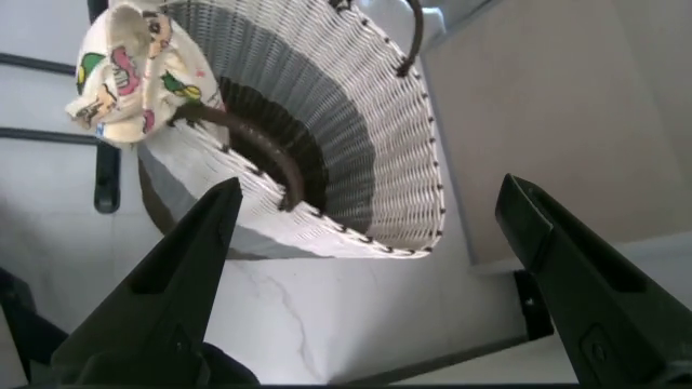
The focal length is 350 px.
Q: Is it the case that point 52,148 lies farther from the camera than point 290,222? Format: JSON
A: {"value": true}
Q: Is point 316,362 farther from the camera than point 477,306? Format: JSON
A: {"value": false}
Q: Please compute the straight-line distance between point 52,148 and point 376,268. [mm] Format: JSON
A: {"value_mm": 744}
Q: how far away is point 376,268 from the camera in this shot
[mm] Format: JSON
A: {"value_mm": 931}
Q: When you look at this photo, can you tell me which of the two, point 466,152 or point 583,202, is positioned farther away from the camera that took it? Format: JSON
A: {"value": "point 466,152"}
